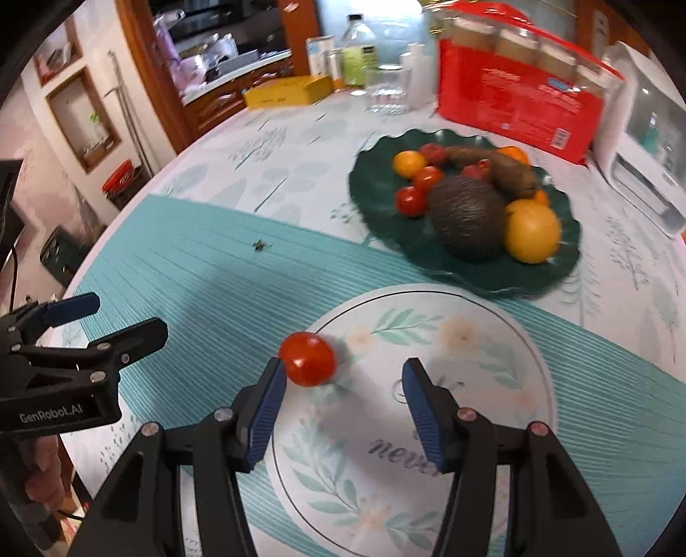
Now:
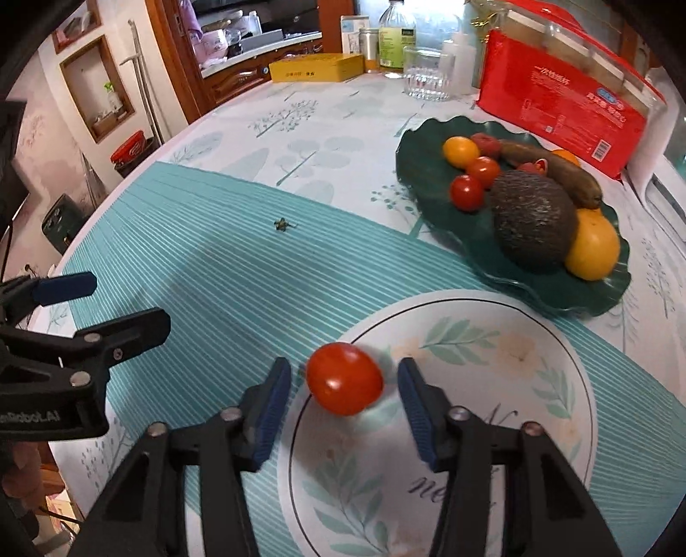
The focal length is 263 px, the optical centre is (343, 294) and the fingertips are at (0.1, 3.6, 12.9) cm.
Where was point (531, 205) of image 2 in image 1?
[455, 205]
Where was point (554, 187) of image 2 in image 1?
[480, 186]
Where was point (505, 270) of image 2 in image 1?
[445, 263]
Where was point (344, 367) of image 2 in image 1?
[307, 350]
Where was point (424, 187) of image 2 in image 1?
[373, 201]
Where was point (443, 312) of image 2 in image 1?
[391, 304]
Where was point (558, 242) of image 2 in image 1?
[481, 234]
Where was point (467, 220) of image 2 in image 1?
[411, 225]
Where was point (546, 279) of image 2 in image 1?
[485, 267]
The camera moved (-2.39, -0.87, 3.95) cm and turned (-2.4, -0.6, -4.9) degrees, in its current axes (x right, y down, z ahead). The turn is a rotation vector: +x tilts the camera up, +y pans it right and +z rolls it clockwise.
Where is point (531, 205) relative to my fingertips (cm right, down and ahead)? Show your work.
In image 1: (455, 205)
Lens distortion: too large to triangulate
Estimated depth ≈ 12.0 cm
Right of the camera ≈ 11.2 cm
Down from the camera ≈ -5.3 cm
From the fingertips = (right, down, depth) − fingertips = (11.2, -5.3, 12.0) − (0.1, 3.6, 12.9) = (11.1, -8.9, -0.9) cm
If I closed now, would that point be between the fingertips? no
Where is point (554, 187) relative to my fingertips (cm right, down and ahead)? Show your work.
In image 1: (480, 186)
Lens distortion: too large to triangulate
Estimated depth ≈ 11.5 cm
Right of the camera ≈ 13.3 cm
Down from the camera ≈ -6.8 cm
From the fingertips = (right, down, depth) − fingertips = (13.3, -6.8, 11.5) − (0.1, 3.6, 12.9) = (13.2, -10.4, -1.4) cm
If I closed now, would that point be between the fingertips? no
